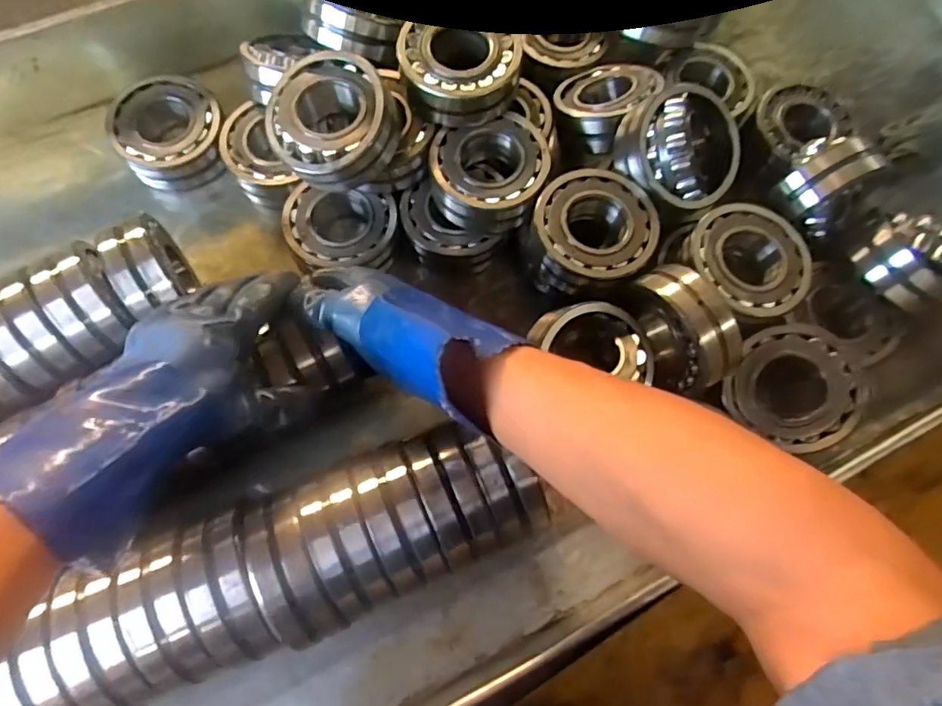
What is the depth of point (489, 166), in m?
0.53
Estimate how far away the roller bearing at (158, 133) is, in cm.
61.4
